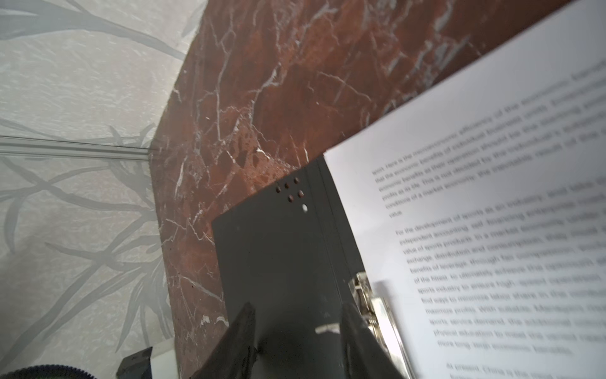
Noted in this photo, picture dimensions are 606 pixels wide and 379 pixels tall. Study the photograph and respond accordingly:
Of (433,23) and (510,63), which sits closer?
(510,63)

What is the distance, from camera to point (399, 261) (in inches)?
6.16

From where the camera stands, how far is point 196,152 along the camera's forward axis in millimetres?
410

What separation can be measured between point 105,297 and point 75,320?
0.063 metres

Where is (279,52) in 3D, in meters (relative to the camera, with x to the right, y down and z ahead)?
(-0.017, -0.146, 0.242)

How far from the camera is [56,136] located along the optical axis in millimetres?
556

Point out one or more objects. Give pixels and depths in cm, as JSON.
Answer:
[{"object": "clip", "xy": [377, 305], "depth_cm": 16.5}]

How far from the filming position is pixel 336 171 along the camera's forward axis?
181mm

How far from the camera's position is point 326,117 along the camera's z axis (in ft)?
0.663

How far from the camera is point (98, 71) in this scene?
1.453ft

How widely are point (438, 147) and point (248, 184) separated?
0.731ft

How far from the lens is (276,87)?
24.9 cm

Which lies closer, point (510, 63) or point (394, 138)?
point (510, 63)

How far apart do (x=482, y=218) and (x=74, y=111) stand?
0.764 m

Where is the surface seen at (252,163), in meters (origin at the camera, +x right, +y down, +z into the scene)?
(-0.056, -0.034, 0.287)

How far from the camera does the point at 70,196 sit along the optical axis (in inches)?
22.56

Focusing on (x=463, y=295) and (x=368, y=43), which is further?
(x=368, y=43)

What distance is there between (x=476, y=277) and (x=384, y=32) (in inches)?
6.66
